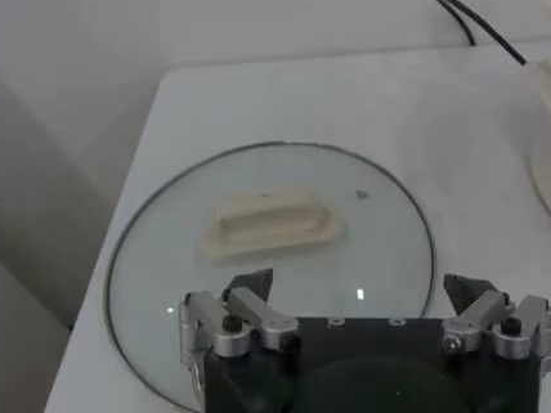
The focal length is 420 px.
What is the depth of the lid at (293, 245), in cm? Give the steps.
Physical span ≈ 27.7 cm
Edge pixels: (109, 323), (410, 197)
Span in pixels = √((410 − 109)² + (323 − 197)²) = 326 px
Depth = focal length × physical span / span in pixels = 420 × 27.7 / 326 = 35.7 cm
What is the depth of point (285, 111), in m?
0.52
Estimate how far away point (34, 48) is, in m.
0.55
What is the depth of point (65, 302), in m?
0.94
